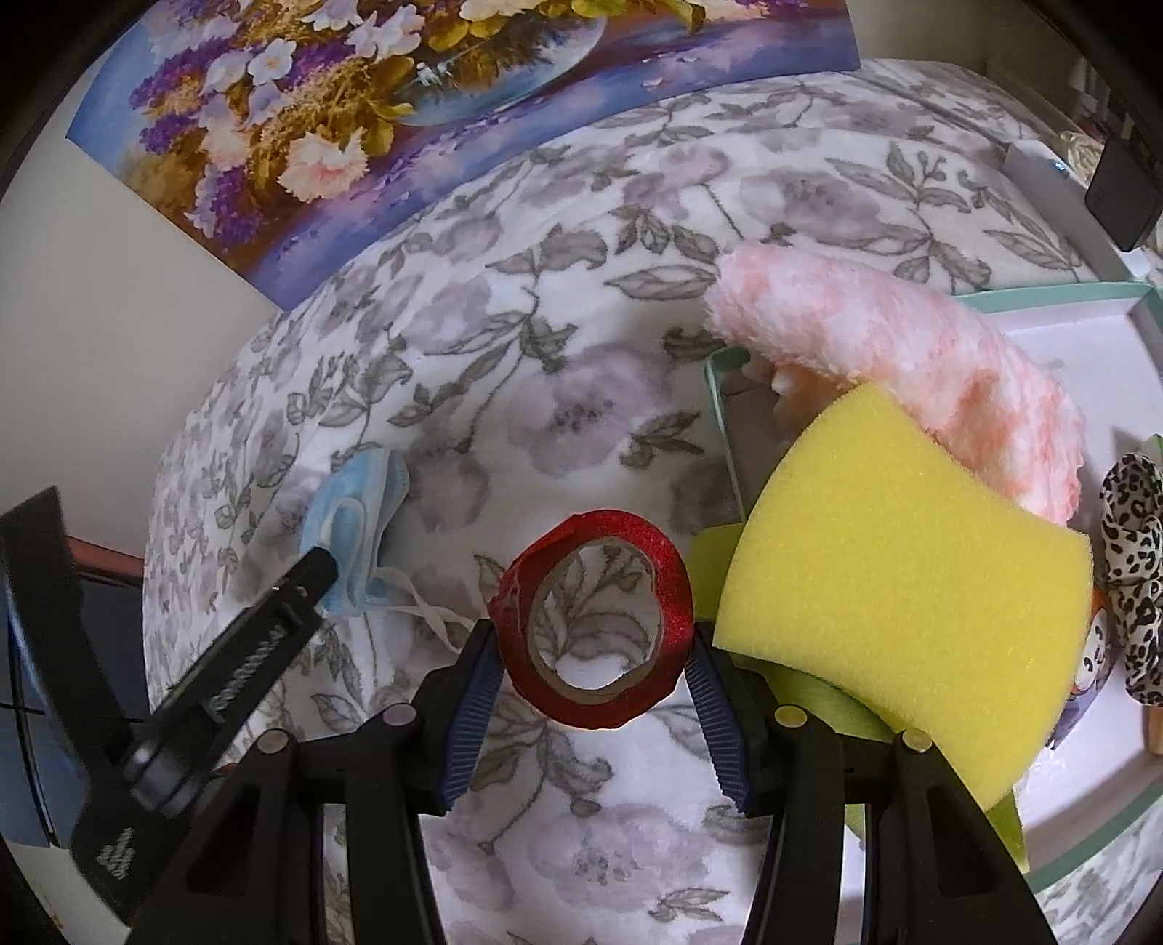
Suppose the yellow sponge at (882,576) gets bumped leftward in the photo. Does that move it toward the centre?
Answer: yes
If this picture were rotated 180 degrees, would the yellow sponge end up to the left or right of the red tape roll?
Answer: left
